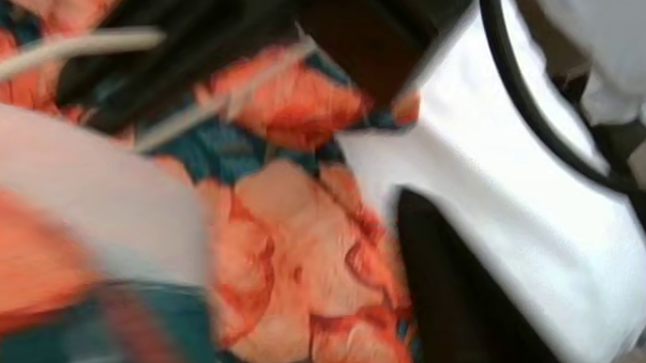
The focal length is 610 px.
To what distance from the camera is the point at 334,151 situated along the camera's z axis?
1.251 feet

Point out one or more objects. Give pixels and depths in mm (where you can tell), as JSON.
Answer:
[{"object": "shirt", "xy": [300, 240], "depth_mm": 355}, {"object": "hanger", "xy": [55, 54]}]

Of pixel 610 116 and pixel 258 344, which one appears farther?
pixel 610 116

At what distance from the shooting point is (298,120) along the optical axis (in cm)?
36.0

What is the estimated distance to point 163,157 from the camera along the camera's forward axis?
330mm

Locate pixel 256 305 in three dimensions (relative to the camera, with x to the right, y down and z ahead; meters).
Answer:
(-0.037, 0.069, 0.331)

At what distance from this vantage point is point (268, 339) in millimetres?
329

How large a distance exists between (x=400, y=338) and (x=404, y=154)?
12.2cm

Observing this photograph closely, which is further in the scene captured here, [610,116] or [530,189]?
[610,116]

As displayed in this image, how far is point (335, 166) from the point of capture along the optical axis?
378 millimetres

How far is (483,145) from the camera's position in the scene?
1.406 feet

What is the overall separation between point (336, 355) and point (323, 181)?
103mm

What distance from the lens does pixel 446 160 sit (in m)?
0.418

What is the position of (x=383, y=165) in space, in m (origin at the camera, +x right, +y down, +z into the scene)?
(0.037, -0.009, 0.399)

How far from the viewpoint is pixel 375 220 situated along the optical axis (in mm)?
377

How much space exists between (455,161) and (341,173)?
0.280ft

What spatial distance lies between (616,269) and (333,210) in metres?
0.233
